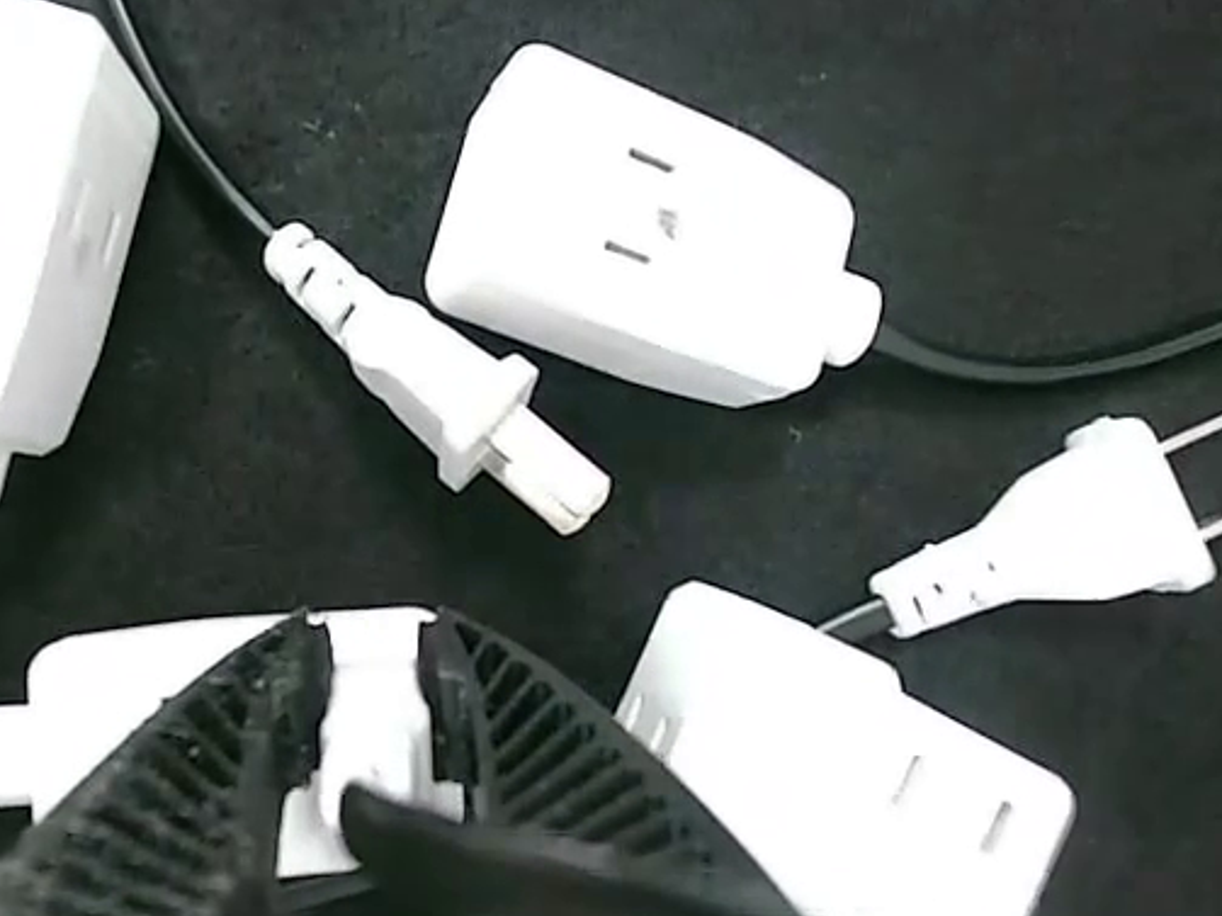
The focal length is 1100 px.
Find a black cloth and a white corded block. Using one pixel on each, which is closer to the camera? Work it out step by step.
Black cloth: pixel (1019, 103), depth ≈ 15.6 cm
White corded block: pixel (907, 832), depth ≈ 12.8 cm
Compare the depths: 12.8 < 15.6
Closer: white corded block
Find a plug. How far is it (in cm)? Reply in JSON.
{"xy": [20, 127], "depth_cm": 11.9}
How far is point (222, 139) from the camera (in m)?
0.15
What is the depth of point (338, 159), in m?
0.15
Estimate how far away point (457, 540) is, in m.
0.15
